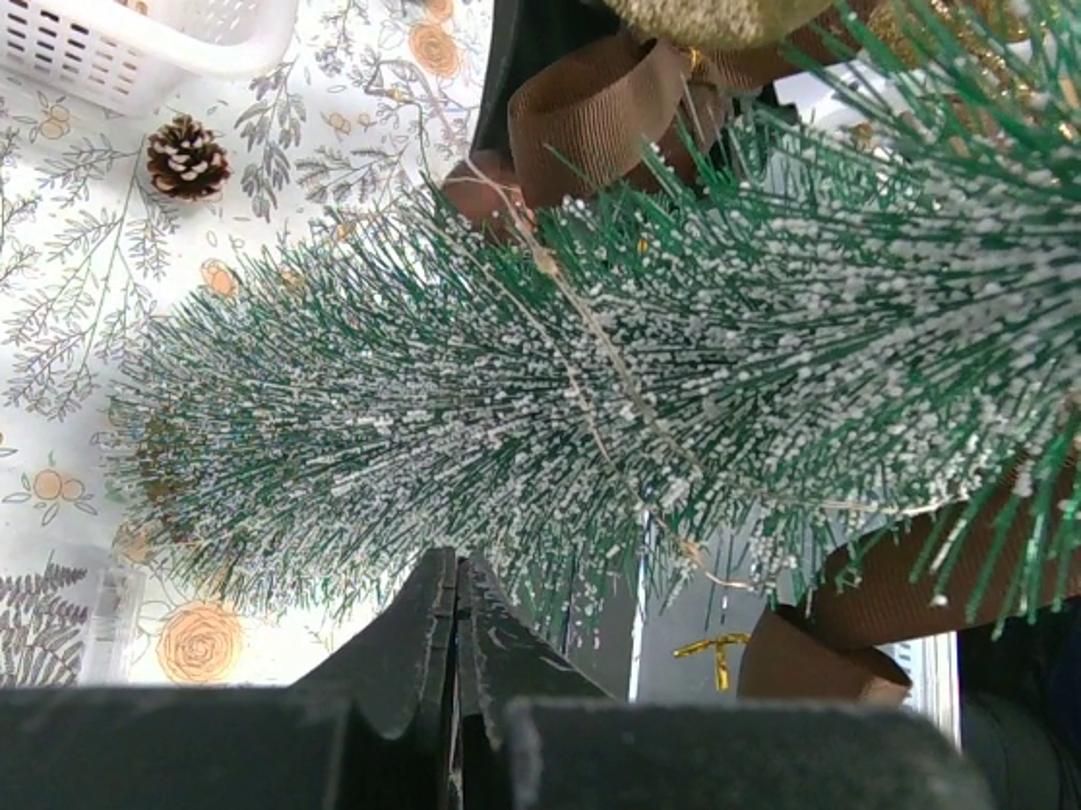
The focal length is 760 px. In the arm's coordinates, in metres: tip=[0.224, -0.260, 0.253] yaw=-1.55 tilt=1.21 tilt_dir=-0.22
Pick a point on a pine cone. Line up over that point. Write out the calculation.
Pine cone: pixel (186, 165)
Going straight down, the gripper lands at: (167, 631)
Error right in the picture ≈ -0.025 m (measured parallel to the ground, though from here the point appears right of the landing spot)
Error up in the picture ≈ 0.215 m
Picture right, in the arm's axes = (cos(yaw), sin(yaw)) = (cos(-1.55), sin(-1.55)) = (0.021, -1.000)
Picture up, in the arm's axes = (-sin(yaw), cos(yaw)) = (1.000, 0.021)
Move = error right × picture right + error up × picture up = -0.025 × (0.021, -1.000) + 0.215 × (1.000, 0.021) = (0.214, 0.030) m
New position = tip + move = (0.224, -0.260) + (0.214, 0.030) = (0.438, -0.230) m
Length of the move = √(0.214² + 0.030²) = 0.216 m
Lined up before the move (within 0.02 m)? 0.216 ≥ 0.02, so no
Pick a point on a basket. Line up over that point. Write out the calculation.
Basket: pixel (88, 62)
Going straight down, the gripper lands at: (167, 631)
Error right in the picture ≈ -0.073 m
Error up in the picture ≈ 0.232 m
Picture right, in the arm's axes = (cos(yaw), sin(yaw)) = (cos(-1.55), sin(-1.55)) = (0.021, -1.000)
Picture up, in the arm's axes = (-sin(yaw), cos(yaw)) = (1.000, 0.021)
Move = error right × picture right + error up × picture up = -0.073 × (0.021, -1.000) + 0.232 × (1.000, 0.021) = (0.230, 0.078) m
New position = tip + move = (0.224, -0.260) + (0.230, 0.078) = (0.454, -0.182) m
Length of the move = √(0.230² + 0.078²) = 0.243 m
Lined up before the move (within 0.02 m)? 0.243 ≥ 0.02, so no
